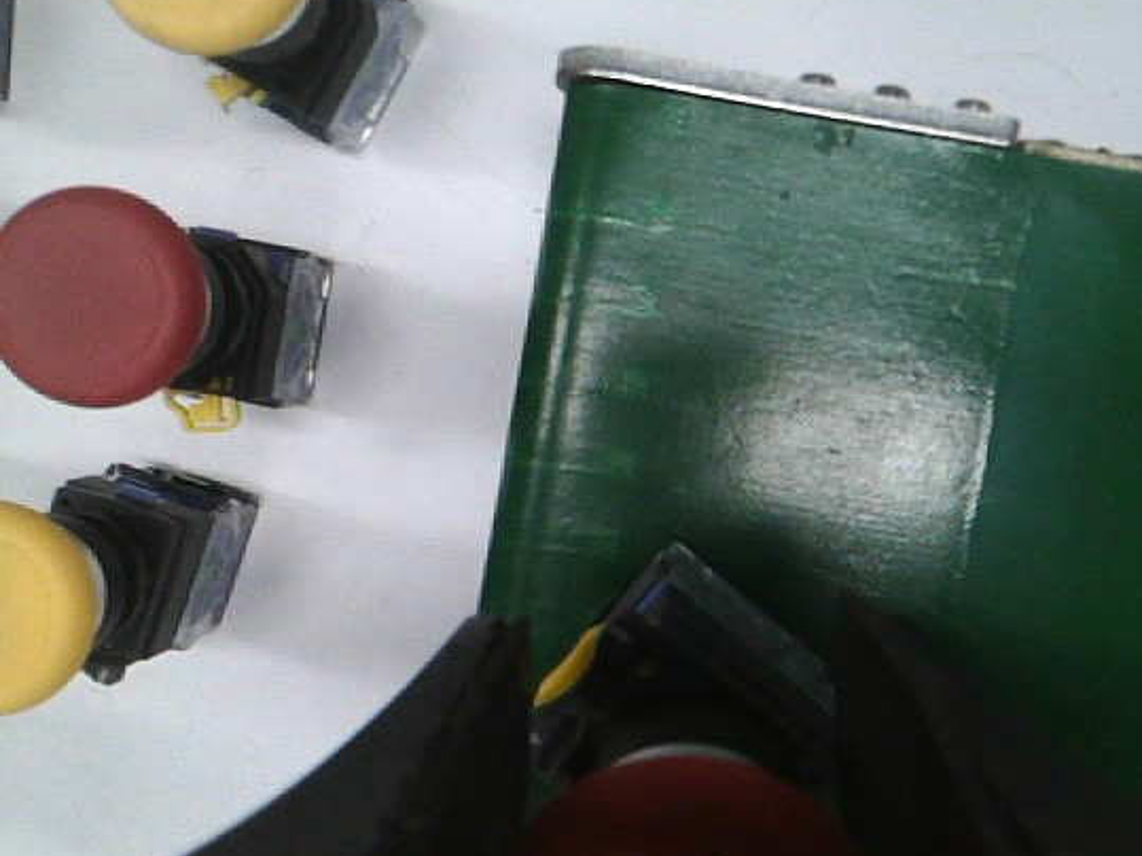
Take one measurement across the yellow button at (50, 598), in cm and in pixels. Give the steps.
Actual span: about 3.1 cm
Opposite edges: (50, 520), (50, 696)
Apparent span = 696 - 520 = 176 px
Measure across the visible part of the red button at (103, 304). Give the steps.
Actual span: about 3.7 cm
Opposite edges: (103, 189), (103, 405)
Apparent span = 405 - 189 = 216 px
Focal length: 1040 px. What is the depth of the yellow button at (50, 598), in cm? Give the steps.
Depth = focal length * actual span / apparent span = 1040 * 3.1 / 176 = 18.3 cm
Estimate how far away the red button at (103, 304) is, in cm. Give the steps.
Depth = focal length * actual span / apparent span = 1040 * 3.7 / 216 = 17.8 cm
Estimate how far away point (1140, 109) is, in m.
0.248
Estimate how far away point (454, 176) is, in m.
0.251
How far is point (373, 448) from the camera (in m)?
0.255
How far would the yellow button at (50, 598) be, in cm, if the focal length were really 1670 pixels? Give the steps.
Depth = focal length * actual span / apparent span = 1670 * 3.1 / 176 = 29.4 cm
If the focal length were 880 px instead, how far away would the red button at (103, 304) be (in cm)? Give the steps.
Depth = focal length * actual span / apparent span = 880 * 3.7 / 216 = 15.1 cm
